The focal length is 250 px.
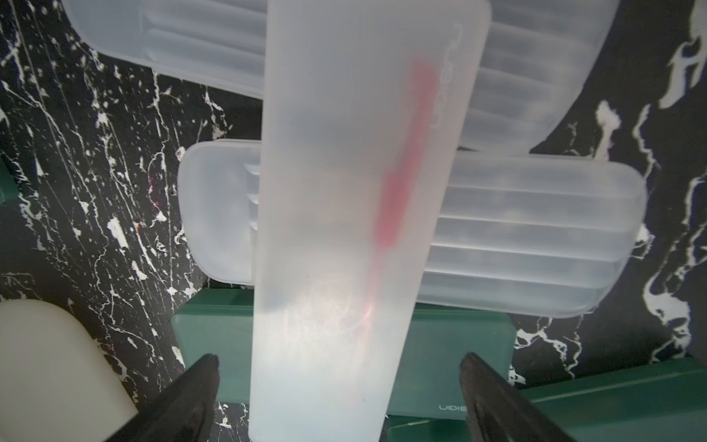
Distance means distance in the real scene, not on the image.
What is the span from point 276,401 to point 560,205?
0.575ft

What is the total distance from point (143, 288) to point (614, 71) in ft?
0.943

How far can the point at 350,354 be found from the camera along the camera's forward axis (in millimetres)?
123

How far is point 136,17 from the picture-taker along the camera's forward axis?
107 mm

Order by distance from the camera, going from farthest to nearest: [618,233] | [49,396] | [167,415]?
1. [49,396]
2. [618,233]
3. [167,415]

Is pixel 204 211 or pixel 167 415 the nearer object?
pixel 167 415

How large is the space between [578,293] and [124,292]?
0.280 meters

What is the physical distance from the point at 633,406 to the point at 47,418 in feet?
1.174

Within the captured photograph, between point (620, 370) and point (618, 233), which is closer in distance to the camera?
point (618, 233)

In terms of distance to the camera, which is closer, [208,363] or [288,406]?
[208,363]

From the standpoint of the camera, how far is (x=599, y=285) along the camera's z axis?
131 mm

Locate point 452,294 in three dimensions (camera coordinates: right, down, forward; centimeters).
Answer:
(5.2, 3.7, 13.8)

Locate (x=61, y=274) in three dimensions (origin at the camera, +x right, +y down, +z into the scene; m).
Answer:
(-0.212, 0.036, 0.171)

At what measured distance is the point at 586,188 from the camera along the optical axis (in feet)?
0.422

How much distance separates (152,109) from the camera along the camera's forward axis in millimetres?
134

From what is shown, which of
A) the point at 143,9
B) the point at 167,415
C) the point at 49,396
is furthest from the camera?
the point at 49,396

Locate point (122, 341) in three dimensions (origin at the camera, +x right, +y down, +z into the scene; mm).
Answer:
(-180, 88, 187)

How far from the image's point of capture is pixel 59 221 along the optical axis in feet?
0.519

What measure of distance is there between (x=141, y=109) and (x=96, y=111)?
0.092 feet

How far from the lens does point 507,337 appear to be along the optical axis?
0.134 m

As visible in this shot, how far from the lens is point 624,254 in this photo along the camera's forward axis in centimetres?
13.0

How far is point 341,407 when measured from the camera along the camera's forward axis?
5.30 inches

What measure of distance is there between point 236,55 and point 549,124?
0.151 metres
